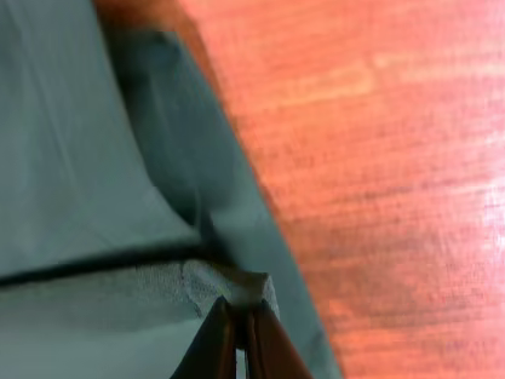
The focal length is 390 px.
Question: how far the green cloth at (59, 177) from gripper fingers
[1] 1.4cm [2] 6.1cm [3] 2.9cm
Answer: 2

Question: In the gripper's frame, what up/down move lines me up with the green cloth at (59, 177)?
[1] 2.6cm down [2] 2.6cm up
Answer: 2

